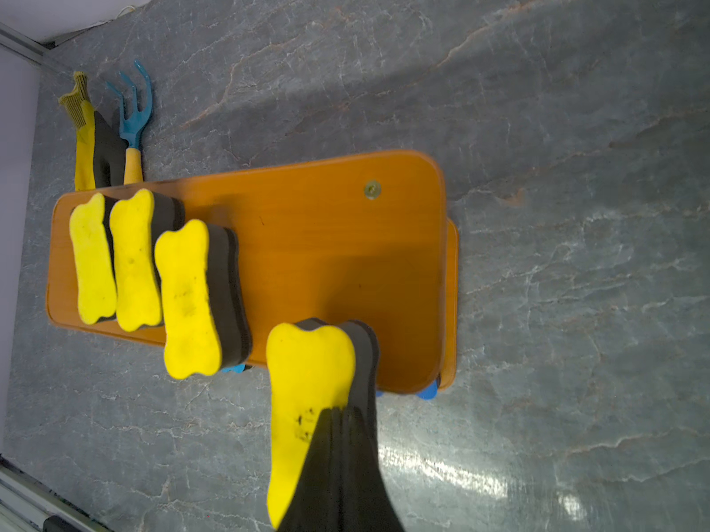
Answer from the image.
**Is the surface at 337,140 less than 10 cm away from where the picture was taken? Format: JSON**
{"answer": false}

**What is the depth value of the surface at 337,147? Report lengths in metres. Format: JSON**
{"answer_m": 0.301}

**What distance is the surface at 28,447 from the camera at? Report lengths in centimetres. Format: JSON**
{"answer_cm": 46.7}

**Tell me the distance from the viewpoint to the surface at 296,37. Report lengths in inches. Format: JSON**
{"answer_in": 12.8}

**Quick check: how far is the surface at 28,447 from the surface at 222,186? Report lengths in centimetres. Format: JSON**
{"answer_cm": 64.6}

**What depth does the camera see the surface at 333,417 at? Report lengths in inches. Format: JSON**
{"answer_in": 3.5}

